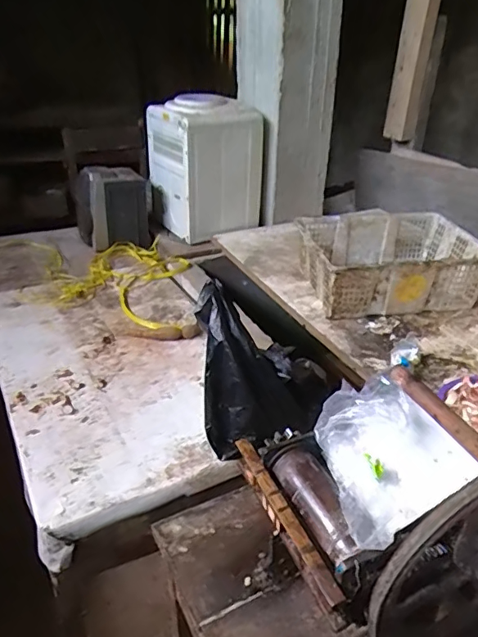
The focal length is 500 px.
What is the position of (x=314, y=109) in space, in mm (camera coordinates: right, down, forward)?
(258, -712, 1713)

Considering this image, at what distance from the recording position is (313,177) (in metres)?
1.83

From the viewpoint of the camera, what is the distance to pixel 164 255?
5.504 ft

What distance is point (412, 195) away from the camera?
187.3 centimetres

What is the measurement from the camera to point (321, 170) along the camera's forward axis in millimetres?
1831

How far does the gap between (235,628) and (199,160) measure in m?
1.31

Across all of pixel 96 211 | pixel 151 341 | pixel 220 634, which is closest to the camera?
pixel 220 634

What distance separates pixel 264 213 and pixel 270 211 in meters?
0.03

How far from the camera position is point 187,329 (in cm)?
130.5

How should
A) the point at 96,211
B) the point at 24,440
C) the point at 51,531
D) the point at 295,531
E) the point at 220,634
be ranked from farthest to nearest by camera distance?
1. the point at 96,211
2. the point at 24,440
3. the point at 51,531
4. the point at 220,634
5. the point at 295,531

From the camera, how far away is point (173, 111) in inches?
63.63

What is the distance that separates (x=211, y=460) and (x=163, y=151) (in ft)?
3.84

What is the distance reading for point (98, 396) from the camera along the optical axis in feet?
3.58

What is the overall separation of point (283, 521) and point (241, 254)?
1173mm

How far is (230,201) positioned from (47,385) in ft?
3.04

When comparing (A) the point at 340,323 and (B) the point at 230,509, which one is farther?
(A) the point at 340,323

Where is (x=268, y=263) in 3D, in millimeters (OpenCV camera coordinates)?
(93, -176, 1606)

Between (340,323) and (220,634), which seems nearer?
(220,634)

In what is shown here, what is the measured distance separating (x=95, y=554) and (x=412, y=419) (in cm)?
60.2

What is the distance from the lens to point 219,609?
69.0cm

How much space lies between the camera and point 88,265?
1614 millimetres

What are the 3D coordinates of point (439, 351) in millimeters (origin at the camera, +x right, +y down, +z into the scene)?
(488, 80, 1223)
